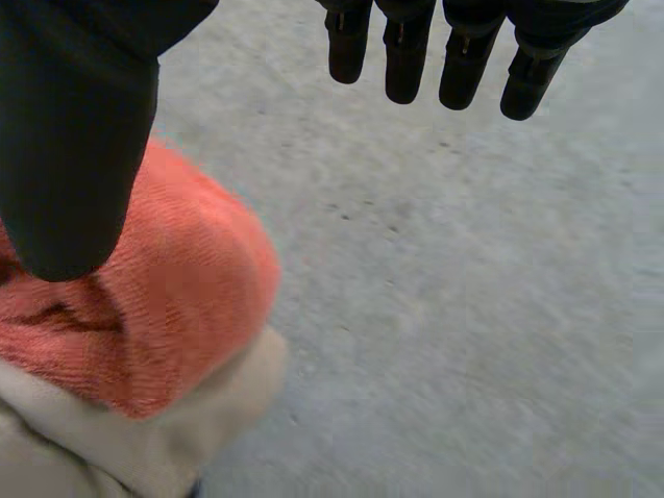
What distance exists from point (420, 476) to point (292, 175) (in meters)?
0.52

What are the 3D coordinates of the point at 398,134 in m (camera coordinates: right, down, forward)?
(0.097, -0.166, 0.596)

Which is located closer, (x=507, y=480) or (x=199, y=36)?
(x=199, y=36)

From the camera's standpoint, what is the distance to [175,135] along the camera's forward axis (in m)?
0.59

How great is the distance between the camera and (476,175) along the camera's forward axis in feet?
1.99

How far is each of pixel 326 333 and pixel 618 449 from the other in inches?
20.37

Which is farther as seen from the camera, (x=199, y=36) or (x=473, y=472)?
(x=473, y=472)

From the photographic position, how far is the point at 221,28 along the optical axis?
0.57 meters

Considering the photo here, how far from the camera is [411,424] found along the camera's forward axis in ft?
2.15

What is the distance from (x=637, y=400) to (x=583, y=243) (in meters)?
0.28

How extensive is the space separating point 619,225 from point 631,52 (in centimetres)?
25.1

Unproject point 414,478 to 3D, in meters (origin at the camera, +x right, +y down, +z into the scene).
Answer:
(0.134, 0.374, 0.668)

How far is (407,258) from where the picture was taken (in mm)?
620

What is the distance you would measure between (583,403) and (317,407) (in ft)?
1.40

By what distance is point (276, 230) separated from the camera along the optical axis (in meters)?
0.61

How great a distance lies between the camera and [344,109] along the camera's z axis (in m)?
0.59

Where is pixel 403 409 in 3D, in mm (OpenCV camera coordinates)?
(114, 255, 652)

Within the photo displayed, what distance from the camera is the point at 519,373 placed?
0.65 m

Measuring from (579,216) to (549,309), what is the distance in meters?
0.15

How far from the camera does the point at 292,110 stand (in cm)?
58.7
